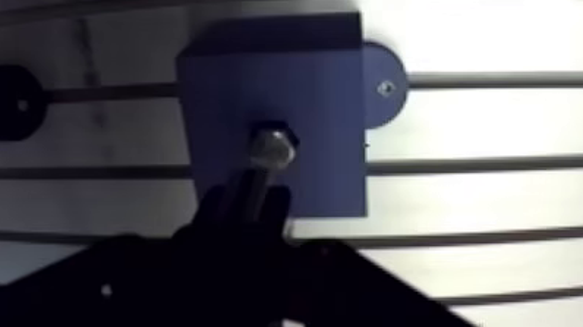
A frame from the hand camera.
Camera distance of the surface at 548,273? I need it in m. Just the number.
0.328
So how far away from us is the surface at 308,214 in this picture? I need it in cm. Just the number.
24.2
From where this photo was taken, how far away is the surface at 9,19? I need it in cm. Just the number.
29.5
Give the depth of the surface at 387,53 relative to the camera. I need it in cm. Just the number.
26.5
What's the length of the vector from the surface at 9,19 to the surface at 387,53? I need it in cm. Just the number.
21.9
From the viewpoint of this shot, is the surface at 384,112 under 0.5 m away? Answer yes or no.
yes
